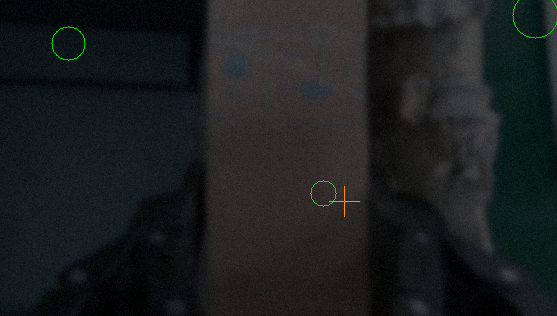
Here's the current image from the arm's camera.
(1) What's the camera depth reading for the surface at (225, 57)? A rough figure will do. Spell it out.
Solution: fourteen centimetres
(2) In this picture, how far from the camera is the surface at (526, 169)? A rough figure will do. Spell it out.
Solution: one hundred twenty centimetres
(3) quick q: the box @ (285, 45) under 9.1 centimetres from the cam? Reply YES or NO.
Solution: NO
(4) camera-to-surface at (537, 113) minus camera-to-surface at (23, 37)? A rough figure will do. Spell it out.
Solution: ninety centimetres
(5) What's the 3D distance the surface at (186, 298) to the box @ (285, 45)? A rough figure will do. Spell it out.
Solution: nine centimetres
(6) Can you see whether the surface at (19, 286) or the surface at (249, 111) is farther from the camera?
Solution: the surface at (19, 286)
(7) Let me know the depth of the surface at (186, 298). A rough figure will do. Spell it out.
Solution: nine centimetres
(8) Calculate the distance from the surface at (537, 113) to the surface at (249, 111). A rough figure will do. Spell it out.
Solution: one hundred twenty-nine centimetres
